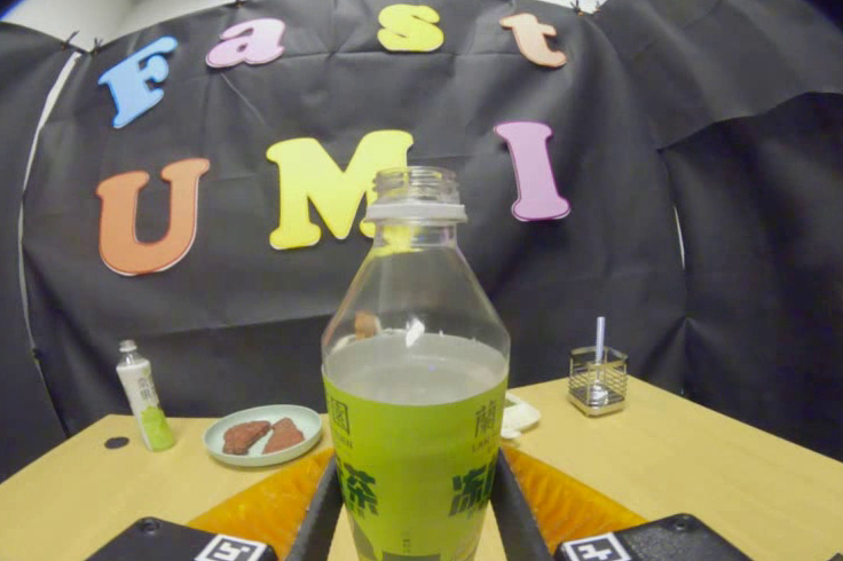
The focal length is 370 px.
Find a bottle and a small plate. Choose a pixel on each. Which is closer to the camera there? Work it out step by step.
Bottle: at (417, 344), depth ≈ 10.0 cm
Small plate: at (269, 412), depth ≈ 58.8 cm
Compare the depths: 10.0 < 58.8
Answer: bottle
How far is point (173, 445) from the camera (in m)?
0.470
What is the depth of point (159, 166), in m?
0.637
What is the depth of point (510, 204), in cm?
77.0
